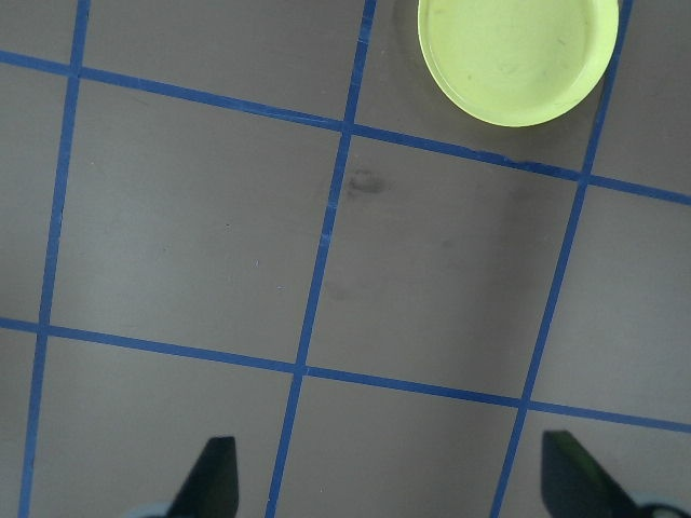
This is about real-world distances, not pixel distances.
The straight-line distance between the point at (5, 53) and the point at (176, 204) is 0.190 m.
The vector from the point at (253, 19) to the point at (438, 135) has a length of 0.196 m.
A straight line from the point at (582, 99) to the point at (623, 377) would be 0.291 m long.
Comparing the point at (582, 99) and the point at (623, 377), the more distant object is the point at (623, 377).
The depth at the point at (438, 135) is 0.470 m.
From the viewpoint of this photo, the point at (5, 53) is 0.427 m away.
